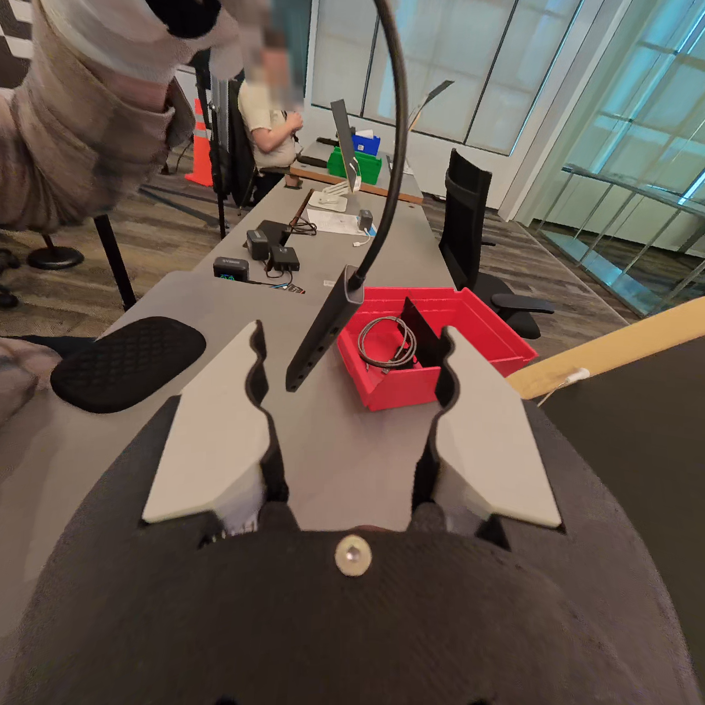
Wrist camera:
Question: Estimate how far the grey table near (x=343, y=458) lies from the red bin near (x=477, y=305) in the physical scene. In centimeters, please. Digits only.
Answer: 41.2

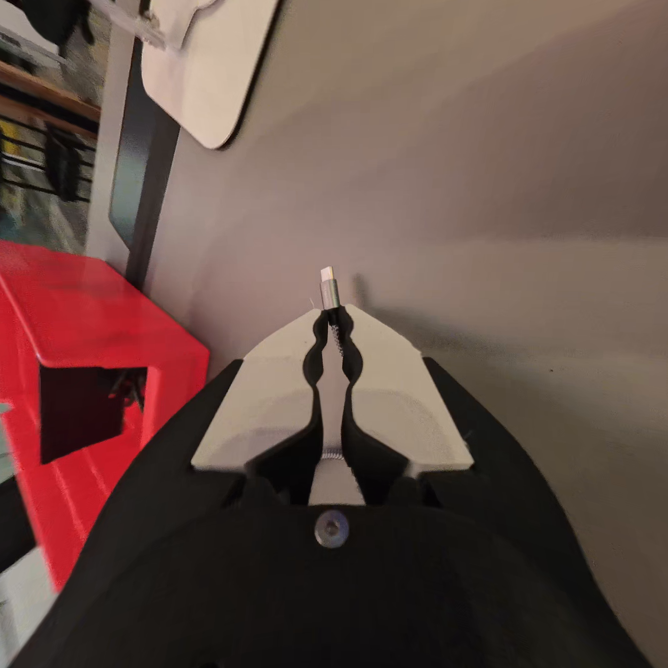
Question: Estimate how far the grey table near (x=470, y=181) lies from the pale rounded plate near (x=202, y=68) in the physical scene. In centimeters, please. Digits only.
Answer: 22.1

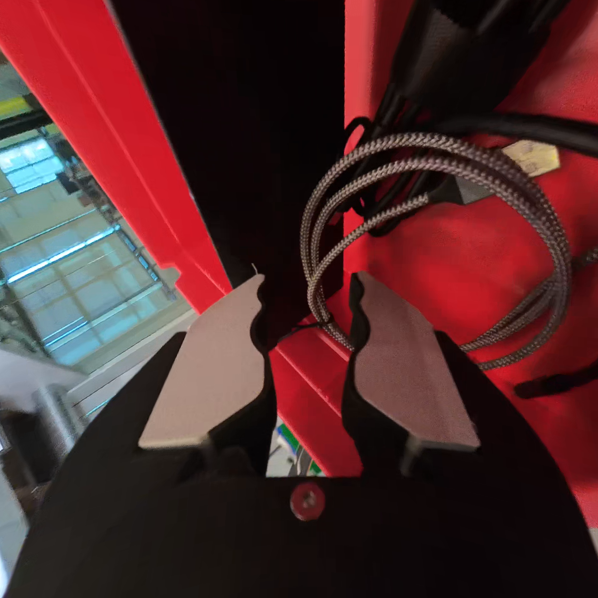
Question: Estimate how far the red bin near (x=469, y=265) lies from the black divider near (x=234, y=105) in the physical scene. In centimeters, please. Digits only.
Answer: 11.1

